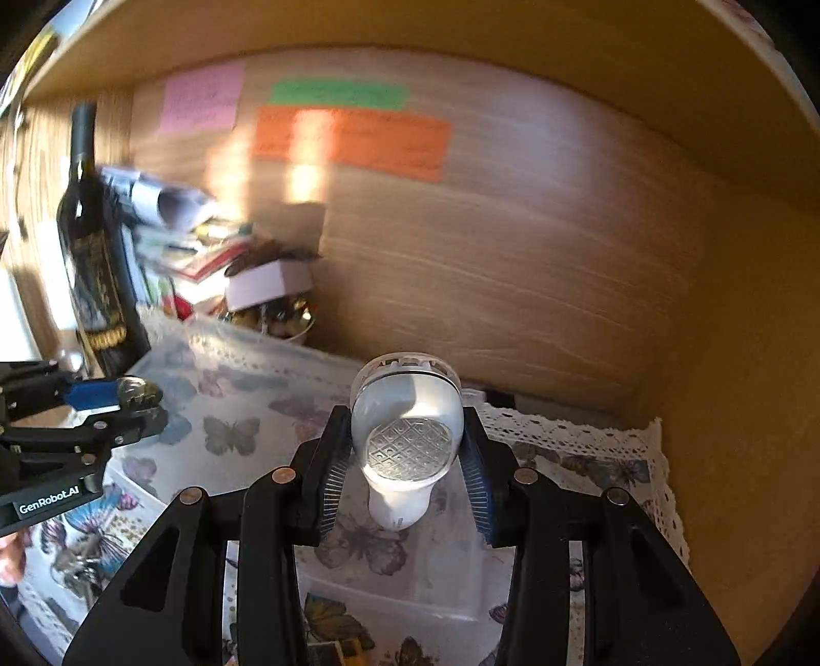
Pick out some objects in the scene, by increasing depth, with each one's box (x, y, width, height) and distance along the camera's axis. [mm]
- translucent plastic container: [297, 461, 187, 159]; 177 mm
- green paper note: [270, 78, 136, 33]; 231 mm
- orange paper note: [253, 106, 197, 76]; 251 mm
- butterfly print cloth: [27, 319, 647, 347]; 261 mm
- white small box: [225, 260, 88, 51]; 274 mm

